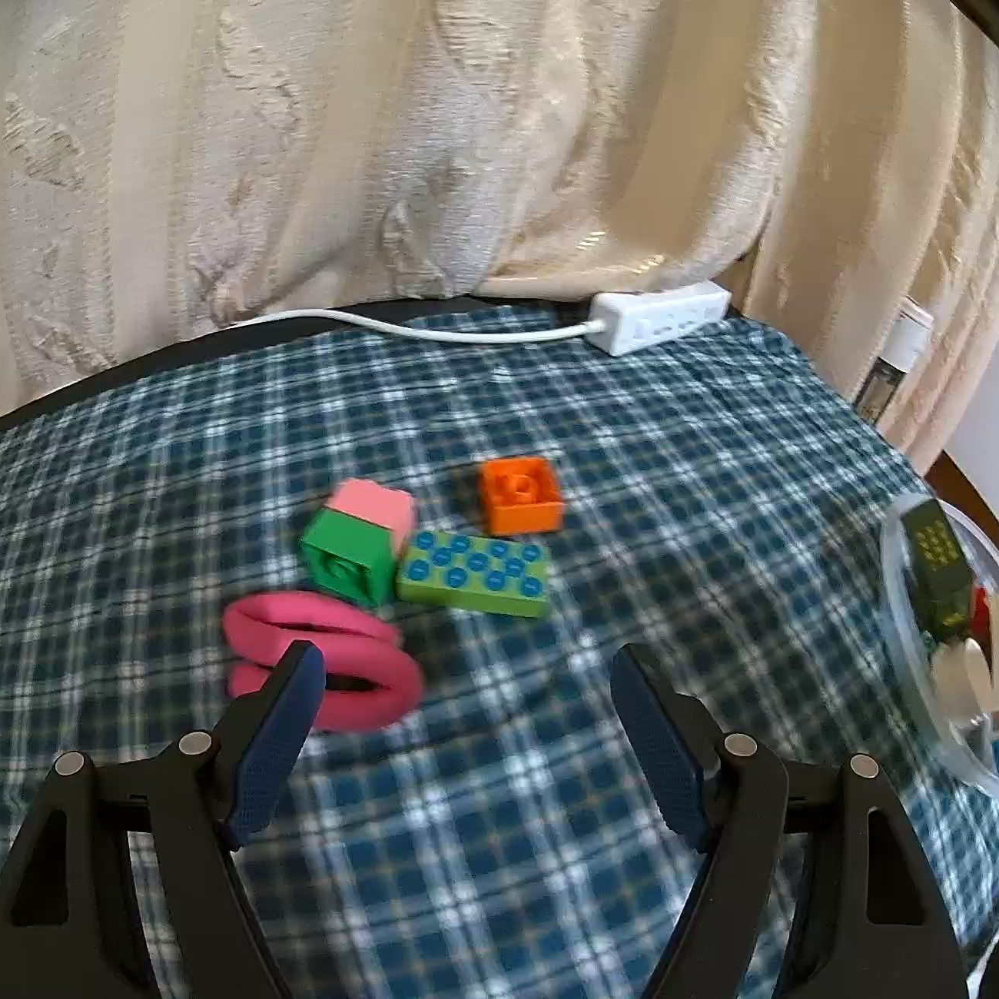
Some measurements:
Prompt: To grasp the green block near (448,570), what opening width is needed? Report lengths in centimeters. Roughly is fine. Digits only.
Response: 3

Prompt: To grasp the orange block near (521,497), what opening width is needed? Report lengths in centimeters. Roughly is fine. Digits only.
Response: 4

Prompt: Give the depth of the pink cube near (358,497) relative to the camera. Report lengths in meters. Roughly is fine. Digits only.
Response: 0.19

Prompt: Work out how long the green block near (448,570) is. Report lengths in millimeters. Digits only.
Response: 60

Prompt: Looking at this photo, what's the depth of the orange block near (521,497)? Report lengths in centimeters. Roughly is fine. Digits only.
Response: 21

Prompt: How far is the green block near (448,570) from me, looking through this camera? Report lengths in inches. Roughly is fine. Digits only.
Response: 8

